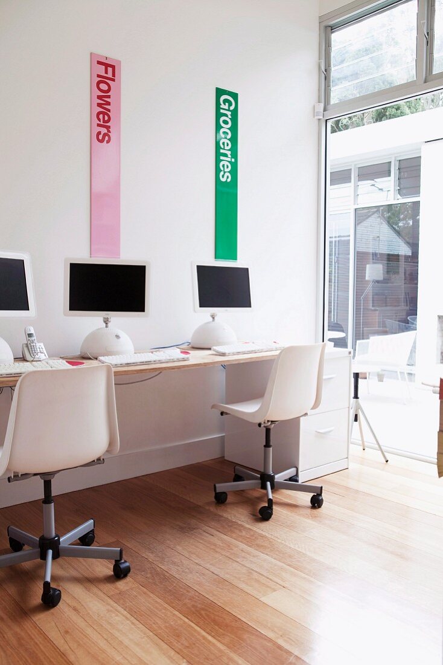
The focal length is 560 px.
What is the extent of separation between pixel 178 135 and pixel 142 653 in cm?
290

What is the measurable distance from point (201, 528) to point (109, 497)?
0.65 m

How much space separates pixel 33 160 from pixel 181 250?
1074 millimetres

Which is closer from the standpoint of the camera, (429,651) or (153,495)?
(429,651)

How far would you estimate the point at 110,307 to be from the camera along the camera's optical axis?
9.93 feet

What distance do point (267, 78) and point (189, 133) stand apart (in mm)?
892

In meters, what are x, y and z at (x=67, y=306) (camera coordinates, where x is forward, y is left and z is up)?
(2.92, 0.80, 0.14)

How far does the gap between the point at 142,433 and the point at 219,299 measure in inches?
38.5

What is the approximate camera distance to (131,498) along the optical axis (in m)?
3.14

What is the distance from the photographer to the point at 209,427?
3.93 meters

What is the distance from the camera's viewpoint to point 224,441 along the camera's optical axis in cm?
399

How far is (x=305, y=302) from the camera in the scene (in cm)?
448

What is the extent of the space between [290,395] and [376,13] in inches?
116

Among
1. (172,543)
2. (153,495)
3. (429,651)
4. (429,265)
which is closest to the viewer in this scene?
(429,651)

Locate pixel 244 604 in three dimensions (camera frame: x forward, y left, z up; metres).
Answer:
(2.10, -0.09, -1.02)

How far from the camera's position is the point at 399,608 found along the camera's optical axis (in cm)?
208

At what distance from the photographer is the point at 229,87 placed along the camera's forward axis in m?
3.85

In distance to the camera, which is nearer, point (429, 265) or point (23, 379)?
point (23, 379)

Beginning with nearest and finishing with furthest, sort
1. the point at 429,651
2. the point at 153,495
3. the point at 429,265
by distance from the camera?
the point at 429,651
the point at 153,495
the point at 429,265

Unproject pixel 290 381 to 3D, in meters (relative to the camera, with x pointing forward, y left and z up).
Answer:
(2.89, -0.36, -0.25)

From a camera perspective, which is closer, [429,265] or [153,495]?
[153,495]

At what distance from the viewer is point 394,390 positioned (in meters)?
4.09

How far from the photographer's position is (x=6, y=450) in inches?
79.7
